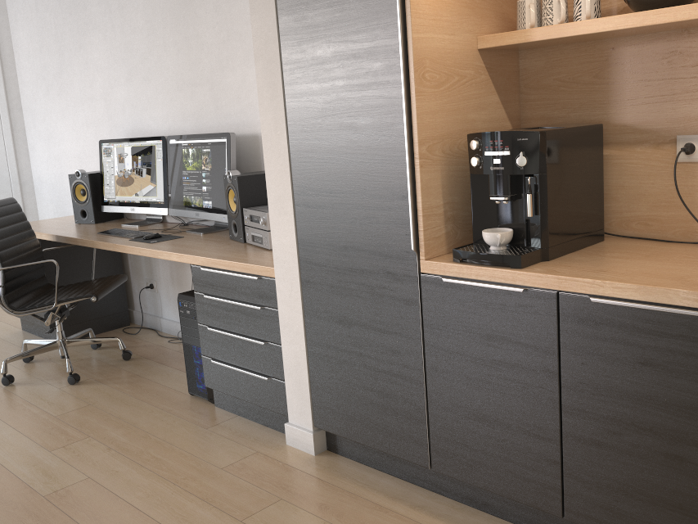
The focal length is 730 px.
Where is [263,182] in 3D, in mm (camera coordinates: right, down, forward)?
(-416, -387, 3557)

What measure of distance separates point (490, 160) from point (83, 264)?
3.43 metres

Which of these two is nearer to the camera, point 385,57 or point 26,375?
point 385,57

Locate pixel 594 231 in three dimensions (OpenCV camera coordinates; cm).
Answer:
(81, -10, 237)

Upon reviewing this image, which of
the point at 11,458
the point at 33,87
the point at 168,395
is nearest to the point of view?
the point at 11,458

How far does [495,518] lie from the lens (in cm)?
237

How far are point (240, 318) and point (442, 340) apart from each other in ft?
3.64

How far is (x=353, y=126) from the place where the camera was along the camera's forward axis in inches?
96.0

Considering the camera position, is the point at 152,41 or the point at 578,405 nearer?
the point at 578,405

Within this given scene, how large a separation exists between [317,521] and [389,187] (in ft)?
3.74

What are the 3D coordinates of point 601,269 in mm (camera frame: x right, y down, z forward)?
(710, 22, 2018)

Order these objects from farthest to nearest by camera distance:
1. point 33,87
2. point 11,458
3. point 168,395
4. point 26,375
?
1. point 33,87
2. point 26,375
3. point 168,395
4. point 11,458

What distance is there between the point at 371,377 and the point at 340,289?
336 mm

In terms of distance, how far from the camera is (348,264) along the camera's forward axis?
8.49 feet

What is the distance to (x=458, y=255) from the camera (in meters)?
2.25

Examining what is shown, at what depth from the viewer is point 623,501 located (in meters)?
1.98

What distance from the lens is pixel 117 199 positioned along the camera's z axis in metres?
4.62

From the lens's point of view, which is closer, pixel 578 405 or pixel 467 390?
pixel 578 405

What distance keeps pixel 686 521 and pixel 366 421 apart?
45.5 inches

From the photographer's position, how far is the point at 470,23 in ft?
7.82

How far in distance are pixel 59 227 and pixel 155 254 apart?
1502mm

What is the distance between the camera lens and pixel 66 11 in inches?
198

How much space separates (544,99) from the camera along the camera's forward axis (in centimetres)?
256
